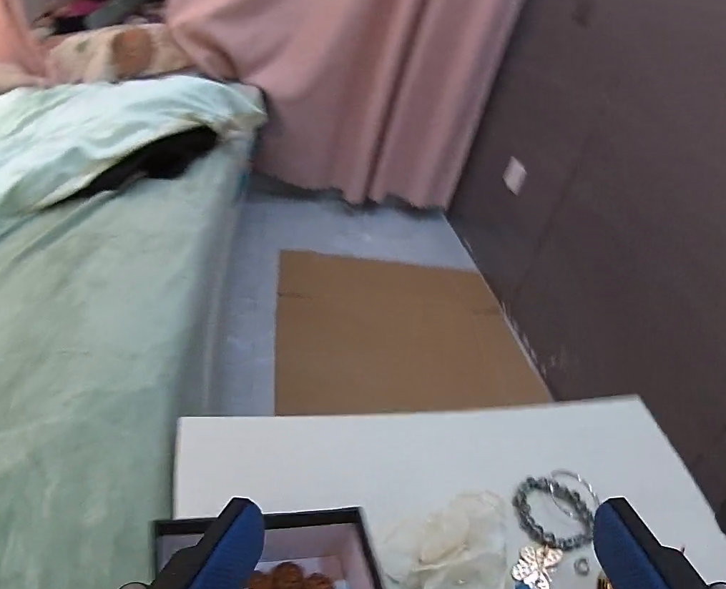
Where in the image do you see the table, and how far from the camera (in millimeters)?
[422, 453], 296 millimeters

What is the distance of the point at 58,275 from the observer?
0.39 meters

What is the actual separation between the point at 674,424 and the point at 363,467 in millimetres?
694

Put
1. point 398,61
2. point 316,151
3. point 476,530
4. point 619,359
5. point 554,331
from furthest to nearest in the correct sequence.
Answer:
point 316,151
point 398,61
point 554,331
point 619,359
point 476,530

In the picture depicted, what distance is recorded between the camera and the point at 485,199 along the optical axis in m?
1.50

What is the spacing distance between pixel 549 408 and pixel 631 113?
85.0cm

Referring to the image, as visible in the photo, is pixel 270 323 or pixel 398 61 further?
pixel 398 61

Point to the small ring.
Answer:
(580, 567)

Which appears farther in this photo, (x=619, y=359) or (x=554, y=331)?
(x=554, y=331)

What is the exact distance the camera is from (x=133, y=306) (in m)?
0.37

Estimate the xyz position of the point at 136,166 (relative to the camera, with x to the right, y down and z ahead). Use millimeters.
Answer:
(-331, -198, 566)

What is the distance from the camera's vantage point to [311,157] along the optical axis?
1.56 m

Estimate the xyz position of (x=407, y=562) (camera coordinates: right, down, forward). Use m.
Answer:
(0.023, 0.157, 0.224)

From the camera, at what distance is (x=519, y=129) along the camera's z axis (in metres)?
1.31

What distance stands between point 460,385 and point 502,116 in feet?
3.24

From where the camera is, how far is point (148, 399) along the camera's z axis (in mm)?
293

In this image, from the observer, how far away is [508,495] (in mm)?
277

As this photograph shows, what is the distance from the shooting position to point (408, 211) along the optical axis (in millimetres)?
1807

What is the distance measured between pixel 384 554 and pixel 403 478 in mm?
59
